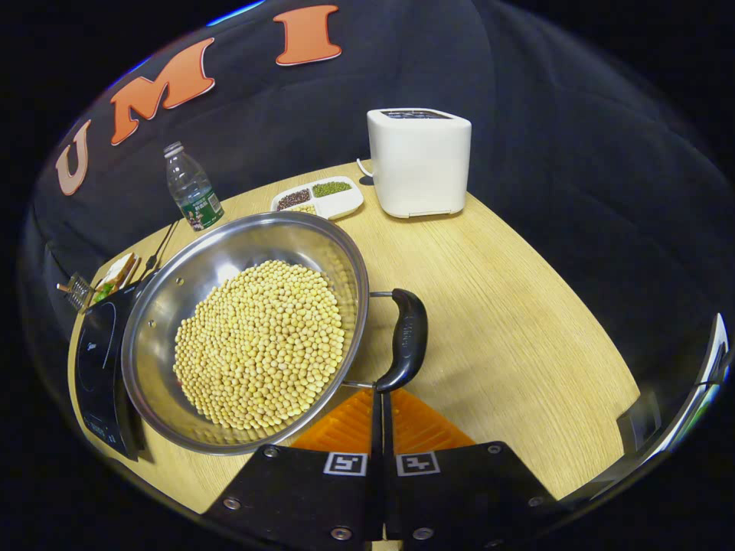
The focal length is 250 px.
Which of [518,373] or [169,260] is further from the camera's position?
[169,260]

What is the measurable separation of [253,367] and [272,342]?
0.109ft

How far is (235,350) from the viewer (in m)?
0.20

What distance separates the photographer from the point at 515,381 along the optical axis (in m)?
0.16

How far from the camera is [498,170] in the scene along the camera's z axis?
55.6cm

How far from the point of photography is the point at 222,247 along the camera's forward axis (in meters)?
0.28

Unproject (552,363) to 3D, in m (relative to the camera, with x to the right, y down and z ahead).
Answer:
(0.166, 0.089, 0.160)

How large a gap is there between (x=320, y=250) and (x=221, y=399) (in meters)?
0.20

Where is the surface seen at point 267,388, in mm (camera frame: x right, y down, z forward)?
(-86, 108, 175)

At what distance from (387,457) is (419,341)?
76 mm

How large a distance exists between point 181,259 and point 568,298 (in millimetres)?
471

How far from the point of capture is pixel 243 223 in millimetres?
272

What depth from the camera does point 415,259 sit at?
273mm

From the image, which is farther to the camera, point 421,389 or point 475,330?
point 475,330

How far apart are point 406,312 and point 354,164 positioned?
50.8cm

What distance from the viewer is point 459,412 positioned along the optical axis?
0.15 m

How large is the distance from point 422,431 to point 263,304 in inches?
8.34

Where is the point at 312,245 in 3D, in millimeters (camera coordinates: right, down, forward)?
(-59, -37, 259)

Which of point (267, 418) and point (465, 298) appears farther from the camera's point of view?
point (465, 298)

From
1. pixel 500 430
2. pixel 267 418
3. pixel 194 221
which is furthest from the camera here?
pixel 194 221

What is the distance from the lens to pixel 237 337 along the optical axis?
0.22 meters

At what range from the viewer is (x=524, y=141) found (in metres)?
0.44

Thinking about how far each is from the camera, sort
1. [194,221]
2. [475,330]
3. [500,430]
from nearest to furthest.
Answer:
[500,430] → [475,330] → [194,221]
